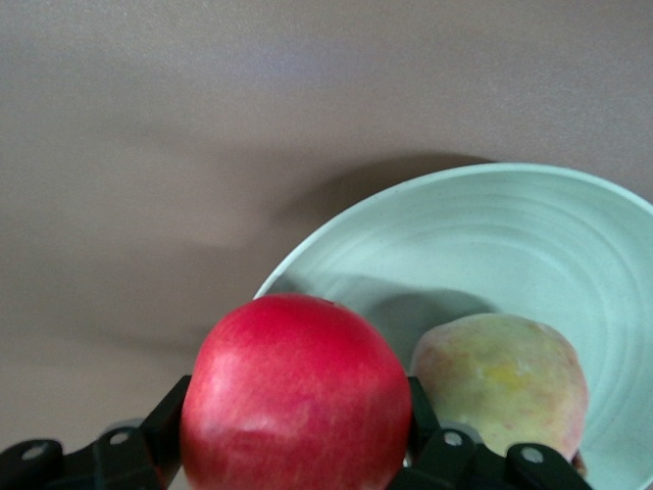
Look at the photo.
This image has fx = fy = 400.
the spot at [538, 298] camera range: 0.180m
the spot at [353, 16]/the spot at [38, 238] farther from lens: the spot at [38, 238]
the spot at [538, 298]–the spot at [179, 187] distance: 0.166m
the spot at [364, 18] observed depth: 0.146m
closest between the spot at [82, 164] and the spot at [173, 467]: the spot at [173, 467]
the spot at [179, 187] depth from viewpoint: 0.165m
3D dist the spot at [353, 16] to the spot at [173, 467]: 0.168m
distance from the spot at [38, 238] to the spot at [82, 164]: 0.040m
